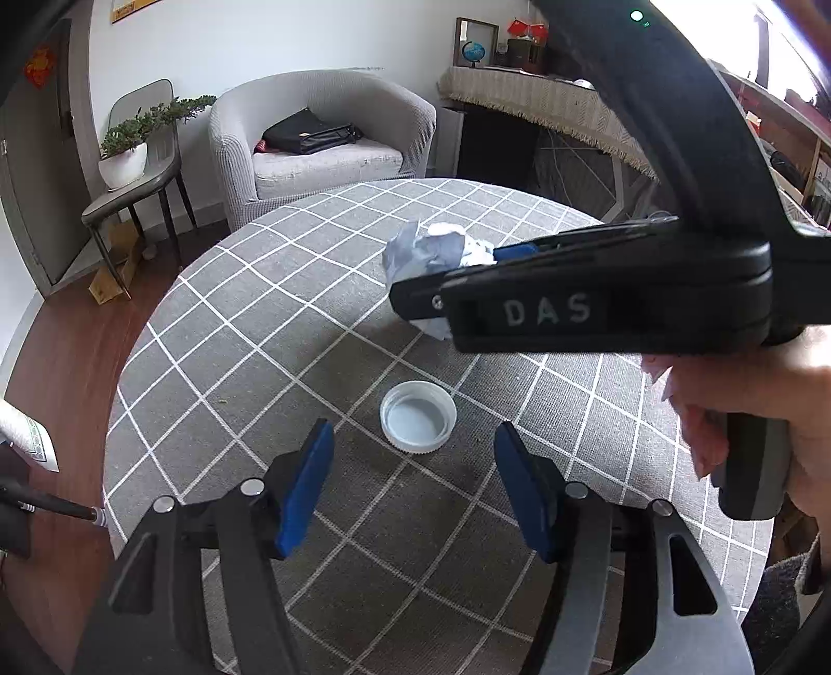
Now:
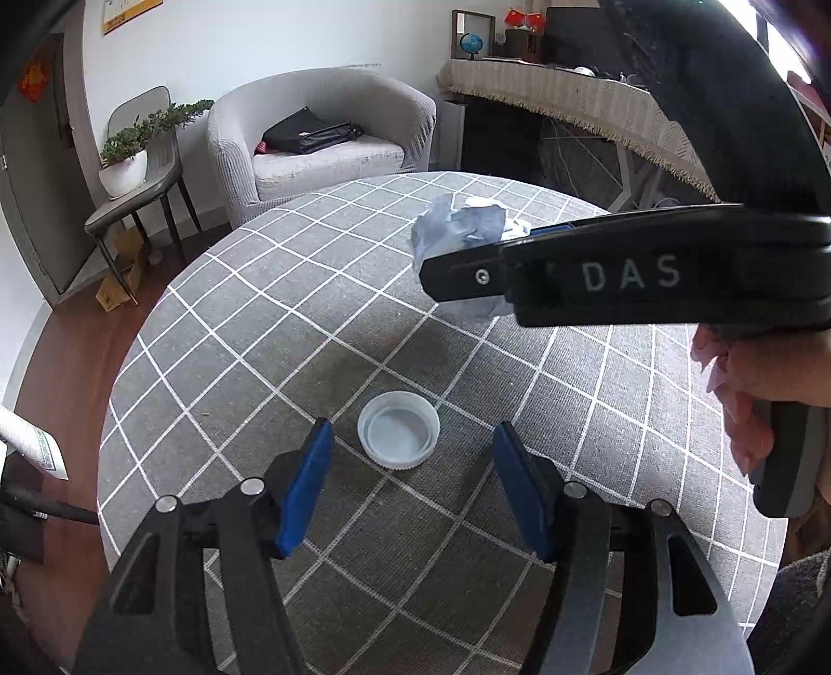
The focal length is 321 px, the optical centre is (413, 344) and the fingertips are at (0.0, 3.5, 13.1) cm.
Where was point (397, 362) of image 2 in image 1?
[412, 355]
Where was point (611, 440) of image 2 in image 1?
[608, 431]
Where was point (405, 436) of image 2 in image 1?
[423, 423]
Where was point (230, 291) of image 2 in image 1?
[244, 284]
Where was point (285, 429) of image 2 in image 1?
[306, 417]
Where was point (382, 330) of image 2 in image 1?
[397, 325]
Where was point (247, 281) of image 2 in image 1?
[261, 275]
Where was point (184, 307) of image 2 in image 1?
[197, 297]
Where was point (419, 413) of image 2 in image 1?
[435, 402]
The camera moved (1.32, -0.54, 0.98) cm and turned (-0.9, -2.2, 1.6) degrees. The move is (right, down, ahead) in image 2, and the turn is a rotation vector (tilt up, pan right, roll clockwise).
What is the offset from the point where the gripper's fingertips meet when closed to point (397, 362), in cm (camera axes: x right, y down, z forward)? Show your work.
Same point in image 1: (412, 355)
Lens distortion: small
Without the rotation = (412, 355) rotated by (0.9, 2.2, -1.6) degrees = (425, 350)
Disparity in x = 425 - 397 = 28 px
Pixels from centre = 425 - 413 = 12 px
Depth = (focal length * move right - pixels from centre * move ahead) / disparity = (321 * 1.32 - 12 * 0.98) / 28 = (423.72 - 11.76) / 28 = 411.96 / 28 = 14.7 cm
Right of the camera = (x - centre x) * depth / focal length = (397 - 413) * 14.7 / 321 = -0.7 cm
Down from the camera = (y - centre y) * depth / focal length = (362 - 344) * 14.7 / 321 = 0.8 cm
Offset = (right, down, depth) - fingertips = (-0.7, 0.8, 14.7) - (0.0, 3.5, 13.1) = (-0.7, -2.7, 1.6) cm
Between the fingers? no
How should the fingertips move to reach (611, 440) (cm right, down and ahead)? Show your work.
Same point in image 1: (608, 431)
Lens distortion: too large to triangulate
Depth ~ 12.1 cm
Right of the camera ~ 9.0 cm
Down from the camera ~ 4.4 cm
Offset = (right, down, depth) - fingertips = (9.0, 4.4, 12.1) - (0.0, 3.5, 13.1) = (9.0, 0.9, -1.0) cm
Between the fingers? no
